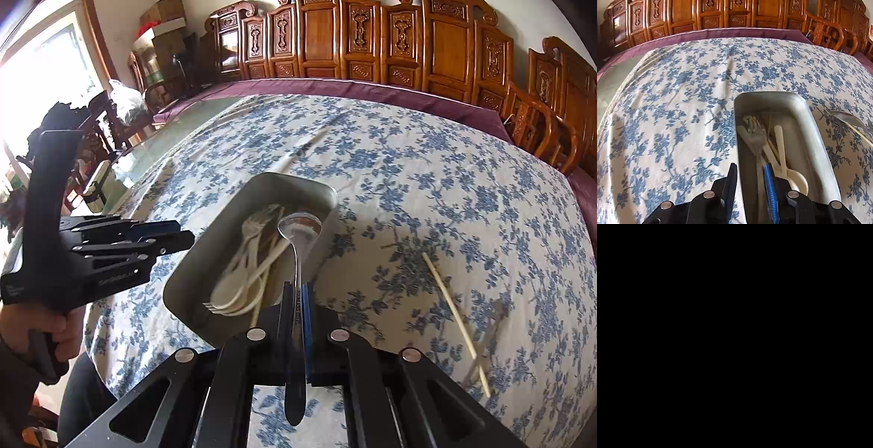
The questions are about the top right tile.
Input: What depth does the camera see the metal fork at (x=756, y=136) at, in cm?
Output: approx. 21.2 cm
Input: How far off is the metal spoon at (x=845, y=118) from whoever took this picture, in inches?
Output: approx. 10.4 in
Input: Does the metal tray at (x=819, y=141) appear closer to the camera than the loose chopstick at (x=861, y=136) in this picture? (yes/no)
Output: yes
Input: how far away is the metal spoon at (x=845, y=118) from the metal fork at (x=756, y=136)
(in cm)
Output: approx. 23.4 cm
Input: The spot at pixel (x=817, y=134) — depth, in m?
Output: approx. 0.182 m
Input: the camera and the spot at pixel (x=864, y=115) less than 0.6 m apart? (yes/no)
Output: yes
